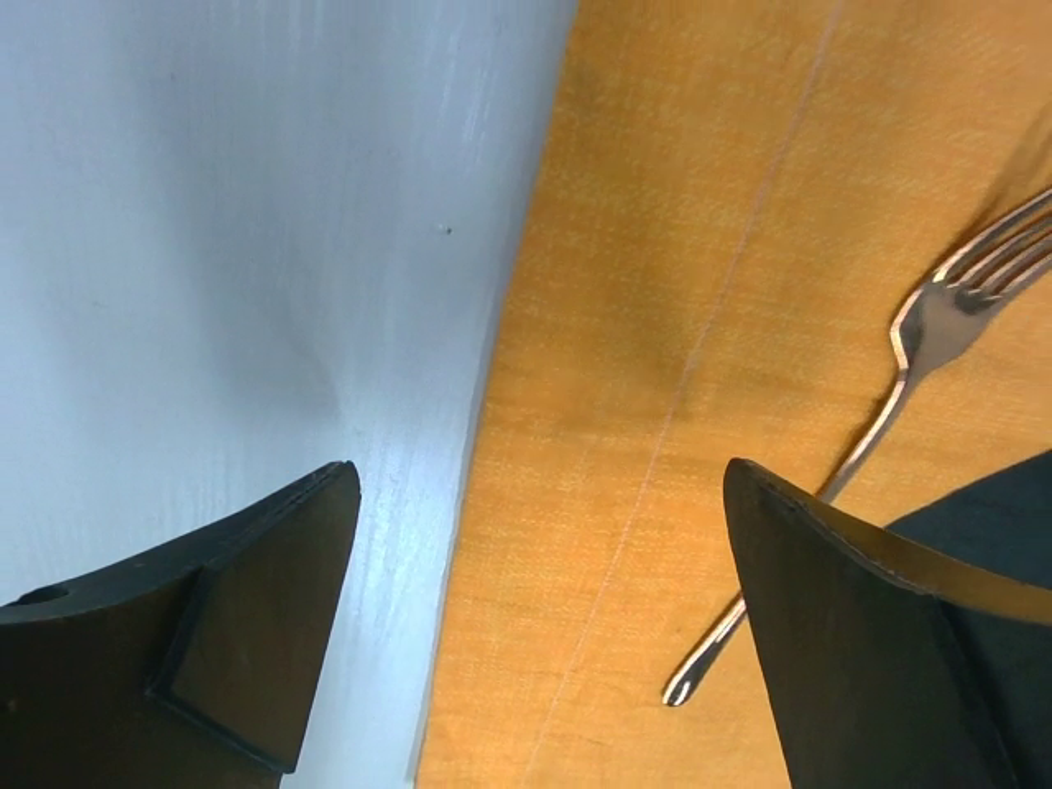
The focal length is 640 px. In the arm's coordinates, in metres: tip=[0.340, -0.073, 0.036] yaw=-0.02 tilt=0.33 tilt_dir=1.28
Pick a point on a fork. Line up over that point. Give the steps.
Fork: pixel (921, 337)
Going straight down, the gripper lands at: (533, 436)
Error right in the image ≈ 0.095 m
Error up in the image ≈ 0.025 m
Image right, in the arm's axes = (cos(yaw), sin(yaw)) = (cos(-0.02), sin(-0.02)) = (1.000, -0.020)
Image up, in the arm's axes = (-sin(yaw), cos(yaw)) = (0.020, 1.000)
Move = error right · image right + error up · image up = 0.095 · (1.000, -0.020) + 0.025 · (0.020, 1.000) = (0.096, 0.023) m
New position = tip + move = (0.340, -0.073) + (0.096, 0.023) = (0.436, -0.050) m
Distance to move = √(0.096² + 0.023²) = 0.099 m
Lined up to begin with (within 0.02 m)? 0.099 ≥ 0.02, so no
